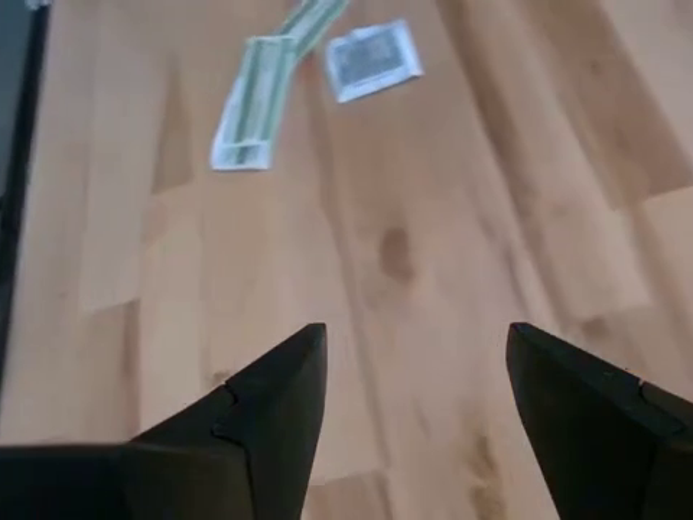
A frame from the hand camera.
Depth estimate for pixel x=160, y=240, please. Around 29.6cm.
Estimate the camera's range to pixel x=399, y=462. Around 20.8cm.
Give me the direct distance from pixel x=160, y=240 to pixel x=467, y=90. Around 20.6cm.
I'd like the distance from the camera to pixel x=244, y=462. Around 5.8cm.
